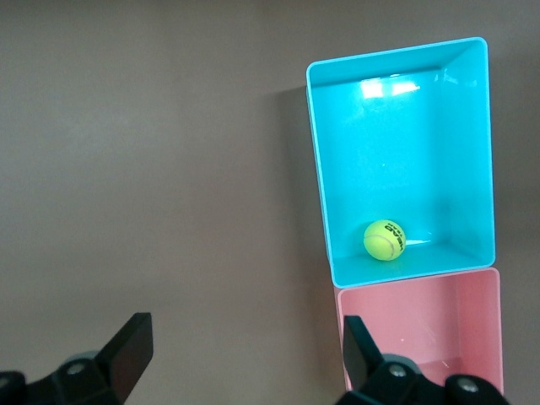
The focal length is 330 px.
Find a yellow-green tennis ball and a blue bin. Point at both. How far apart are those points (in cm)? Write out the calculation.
Yellow-green tennis ball: pixel (385, 240), depth ≈ 51.4 cm
Blue bin: pixel (400, 116), depth ≈ 53.9 cm
Offset in the image plane ≈ 20.6 cm
Depth offset = 53.9 - 51.4 = 2.5 cm
Total distance = √(offset in the image plane² + depth offset²) = √(20.6² + 2.5²) = 20.8 cm
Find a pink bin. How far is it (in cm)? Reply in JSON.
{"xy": [440, 321], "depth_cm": 59.5}
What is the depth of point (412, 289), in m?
0.585
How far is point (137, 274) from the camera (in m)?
0.581
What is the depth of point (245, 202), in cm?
55.9
